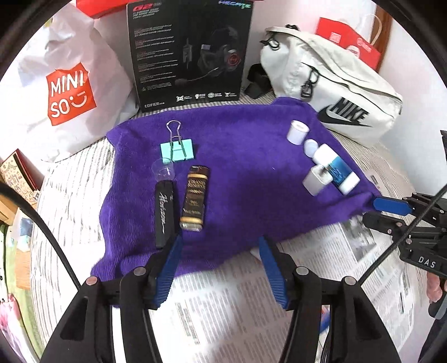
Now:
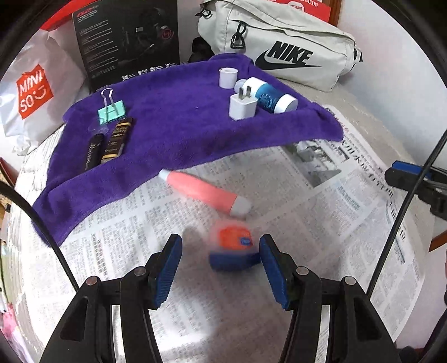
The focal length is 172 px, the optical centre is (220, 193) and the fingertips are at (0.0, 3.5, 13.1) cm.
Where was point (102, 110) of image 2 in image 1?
[165, 145]
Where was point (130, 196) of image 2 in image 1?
[219, 267]
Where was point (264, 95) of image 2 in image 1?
[335, 169]
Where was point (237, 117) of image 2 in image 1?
[313, 192]
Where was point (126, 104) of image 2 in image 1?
[194, 144]
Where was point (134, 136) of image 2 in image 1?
[212, 193]
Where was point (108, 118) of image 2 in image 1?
[173, 157]
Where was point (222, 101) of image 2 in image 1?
[295, 164]
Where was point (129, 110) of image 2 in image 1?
[196, 151]
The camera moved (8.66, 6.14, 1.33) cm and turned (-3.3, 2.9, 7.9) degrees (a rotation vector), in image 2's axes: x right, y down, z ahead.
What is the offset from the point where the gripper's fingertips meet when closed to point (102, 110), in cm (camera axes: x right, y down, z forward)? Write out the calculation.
Same point in image 1: (165, 145)
Lens distortion: too large to triangulate
Estimated depth ≈ 18.8 cm
Right of the camera ≈ -17.7 cm
Down from the camera ≈ -12.4 cm
Offset = (right, down, depth) - fingertips = (-17.7, -12.4, 18.8) - (0.0, 3.5, 13.1) = (-17.7, -15.9, 5.7) cm
Between the fingers? no
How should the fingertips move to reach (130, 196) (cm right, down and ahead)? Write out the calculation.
Same point in image 1: (219, 267)
Lens distortion: too large to triangulate
Estimated depth ≈ 14.8 cm
Right of the camera ≈ -8.7 cm
Down from the camera ≈ 0.2 cm
Offset = (right, down, depth) - fingertips = (-8.7, 0.2, 14.8) - (0.0, 3.5, 13.1) = (-8.7, -3.3, 1.7) cm
Between the fingers? no
